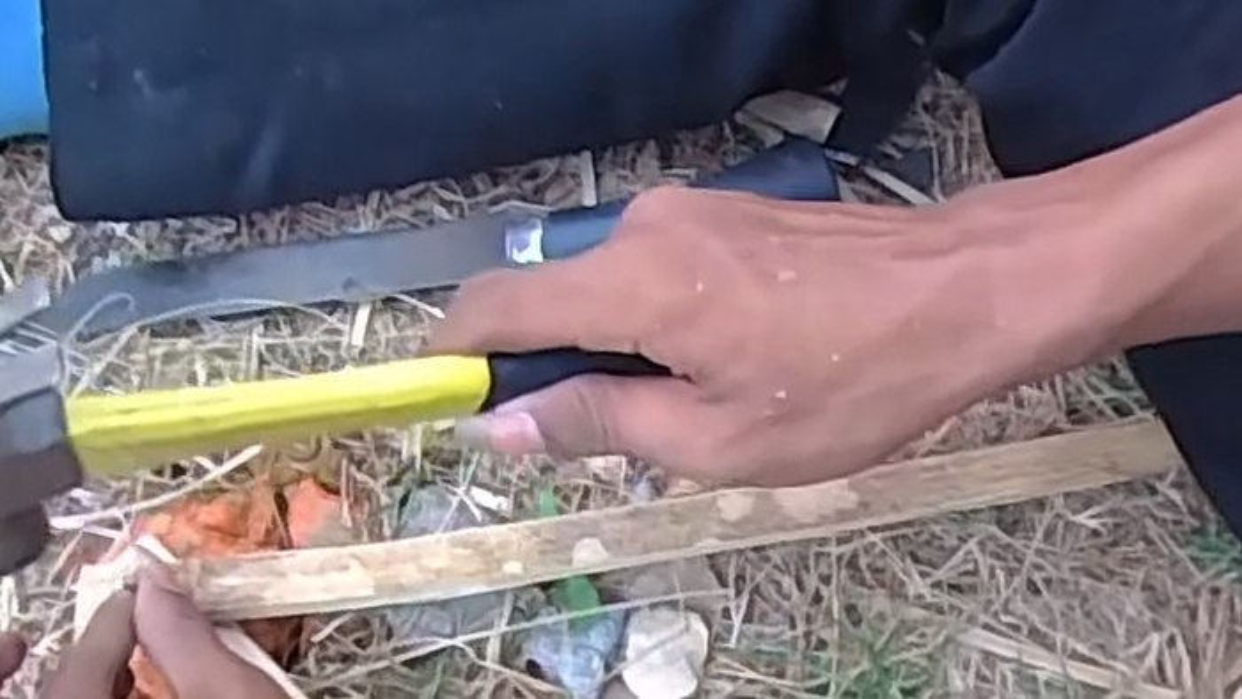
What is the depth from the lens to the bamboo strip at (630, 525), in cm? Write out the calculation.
Edge pixels: (191, 597), (1174, 453)
Real size parallel to the image plane: about 32.0 cm
Apparent size = sqrt((1174 - 191)^2 + (597 - 453)^2) = 993 px
Focal length: about 1180 px
Distance from the camera = focal length * real size / apparent size = 1180 * 32.0 / 993 = 38.0 cm
